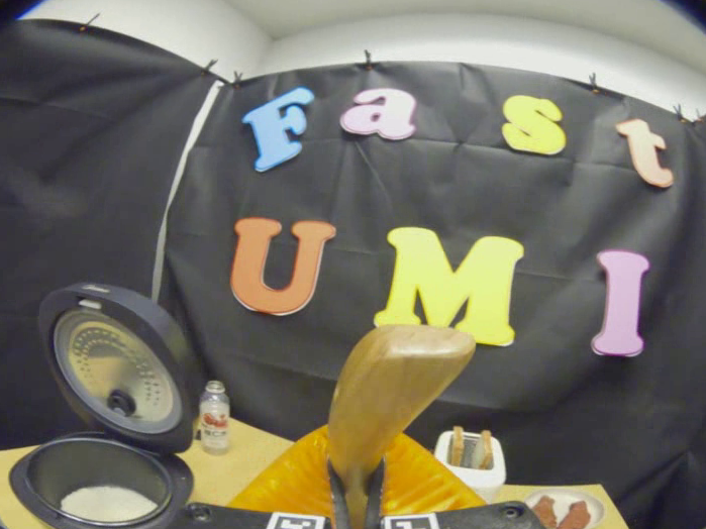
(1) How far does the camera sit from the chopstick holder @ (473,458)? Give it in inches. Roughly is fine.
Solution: 18 in.
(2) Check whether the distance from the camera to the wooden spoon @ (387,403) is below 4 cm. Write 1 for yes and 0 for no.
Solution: 0
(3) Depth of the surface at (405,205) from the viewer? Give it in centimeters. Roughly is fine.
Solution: 88 cm.
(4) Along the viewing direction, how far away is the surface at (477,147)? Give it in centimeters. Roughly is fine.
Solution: 86 cm.
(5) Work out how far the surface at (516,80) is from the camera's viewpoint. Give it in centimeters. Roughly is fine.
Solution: 89 cm.
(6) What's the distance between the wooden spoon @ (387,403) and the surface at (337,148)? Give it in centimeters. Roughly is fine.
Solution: 101 cm.
